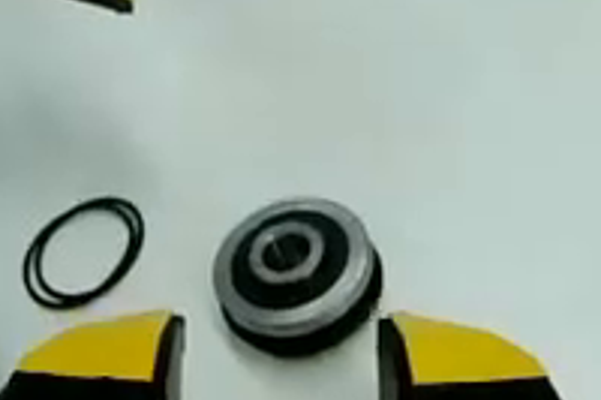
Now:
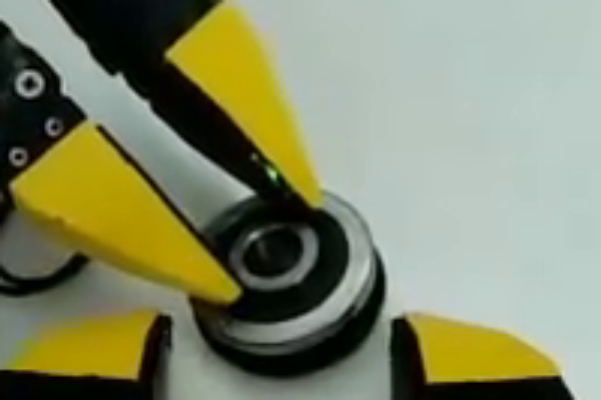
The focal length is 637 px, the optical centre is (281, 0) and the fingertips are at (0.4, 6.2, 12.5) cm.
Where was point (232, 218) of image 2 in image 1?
[252, 222]
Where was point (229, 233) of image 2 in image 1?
[249, 235]
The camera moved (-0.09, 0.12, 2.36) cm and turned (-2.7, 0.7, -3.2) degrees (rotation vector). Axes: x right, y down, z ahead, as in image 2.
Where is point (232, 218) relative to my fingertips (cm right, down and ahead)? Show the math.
In image 1: (252, 222)
Lens distortion: too large to triangulate
Depth ≈ 13.8 cm
Right of the camera ≈ -1.1 cm
Down from the camera ≈ 4.9 cm
From the fingertips = (right, down, depth) − fingertips = (-1.1, 4.9, 13.8) − (0.4, 6.2, 12.5) = (-1.5, -1.3, 1.3) cm
Would the fingertips close on that exact spot? maybe
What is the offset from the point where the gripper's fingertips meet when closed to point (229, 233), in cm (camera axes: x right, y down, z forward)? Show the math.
In image 1: (249, 235)
Lens distortion: too large to triangulate
Depth ≈ 13.4 cm
Right of the camera ≈ -1.1 cm
Down from the camera ≈ 5.2 cm
From the fingertips = (right, down, depth) − fingertips = (-1.1, 5.2, 13.4) − (0.4, 6.2, 12.5) = (-1.5, -1.0, 0.9) cm
Would the fingertips close on that exact spot? maybe
